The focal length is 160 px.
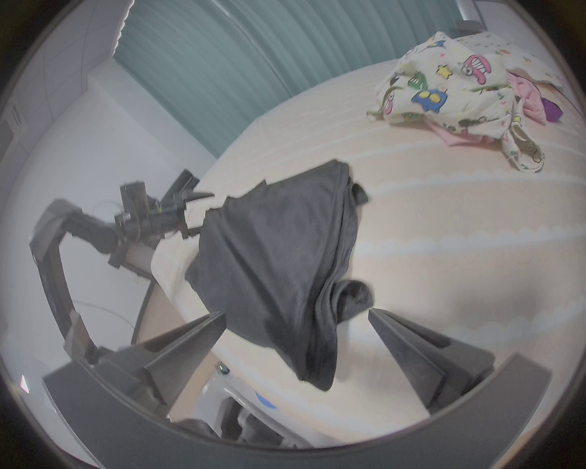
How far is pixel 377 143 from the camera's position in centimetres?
21.5

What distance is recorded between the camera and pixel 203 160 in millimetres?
2118

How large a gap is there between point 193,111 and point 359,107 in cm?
233.2

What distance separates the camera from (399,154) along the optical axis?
17.9 centimetres

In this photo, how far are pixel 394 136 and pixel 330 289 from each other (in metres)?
0.252

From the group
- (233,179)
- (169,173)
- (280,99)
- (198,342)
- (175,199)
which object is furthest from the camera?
(169,173)

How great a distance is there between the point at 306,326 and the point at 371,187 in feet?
0.558

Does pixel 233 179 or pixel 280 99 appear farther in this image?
pixel 280 99

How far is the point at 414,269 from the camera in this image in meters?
0.112

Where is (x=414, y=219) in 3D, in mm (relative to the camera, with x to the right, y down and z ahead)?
(120, -15, 132)

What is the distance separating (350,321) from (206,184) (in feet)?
2.799

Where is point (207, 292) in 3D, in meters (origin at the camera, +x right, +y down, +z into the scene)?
(-0.133, 0.090, 0.219)

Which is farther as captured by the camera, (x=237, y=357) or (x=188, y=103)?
(x=188, y=103)

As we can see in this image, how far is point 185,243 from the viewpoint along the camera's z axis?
17.79 inches

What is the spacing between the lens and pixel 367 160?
0.682 feet

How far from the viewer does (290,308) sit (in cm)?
14.0

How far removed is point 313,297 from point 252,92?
1.962 metres

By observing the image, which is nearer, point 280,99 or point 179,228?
point 179,228

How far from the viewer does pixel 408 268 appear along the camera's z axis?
0.380 feet

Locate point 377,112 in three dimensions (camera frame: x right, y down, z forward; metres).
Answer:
(0.158, -0.229, 0.228)

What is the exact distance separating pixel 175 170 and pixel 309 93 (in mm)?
2225

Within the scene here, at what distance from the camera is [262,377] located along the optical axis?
0.436ft

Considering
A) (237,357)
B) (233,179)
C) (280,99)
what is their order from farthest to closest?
(280,99), (233,179), (237,357)
